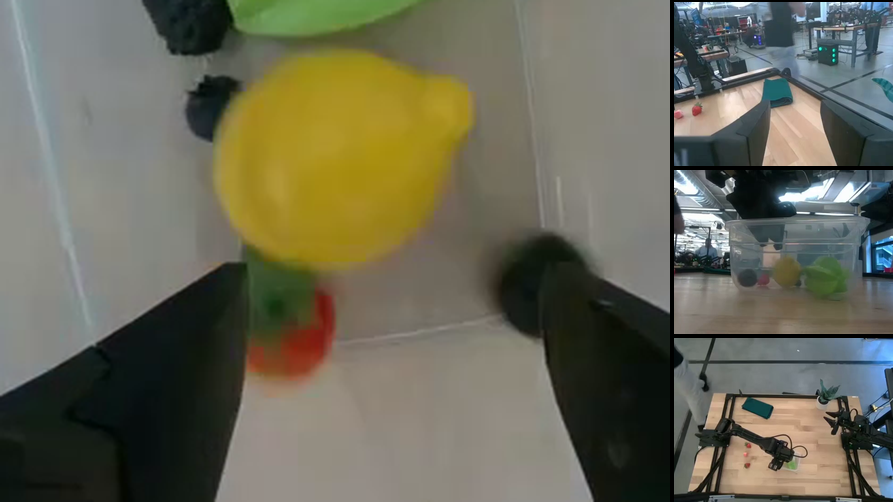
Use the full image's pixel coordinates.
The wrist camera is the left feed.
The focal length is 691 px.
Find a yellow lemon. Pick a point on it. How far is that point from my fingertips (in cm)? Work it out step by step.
Where the fingertips would meet: pixel (401, 295), depth ≈ 11.0 cm
Yellow lemon: pixel (337, 155), depth ≈ 12.8 cm
Forward = object depth - fingertip depth = 12.8 - 11.0 = 1.8 cm
Right of the fingertips ≈ -1.0 cm
Down from the fingertips ≈ -2.3 cm
Total distance = √(forward² + right² + down²) = √(1.8² + (-1.0)² + (-2.3)²) = 3.1 cm
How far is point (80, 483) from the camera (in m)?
0.050
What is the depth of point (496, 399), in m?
0.173
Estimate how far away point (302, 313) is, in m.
0.153
